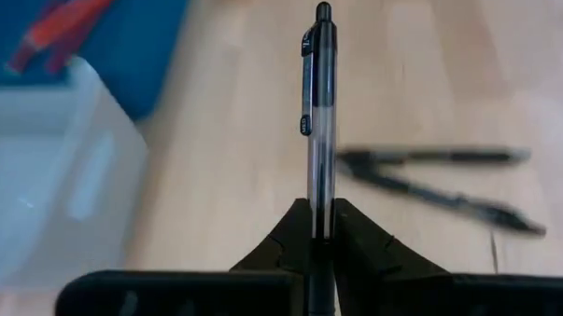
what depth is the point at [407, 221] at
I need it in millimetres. Approx. 204 millimeters
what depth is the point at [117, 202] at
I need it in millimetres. Approx. 204 millimeters
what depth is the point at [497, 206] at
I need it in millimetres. Approx. 201 millimeters
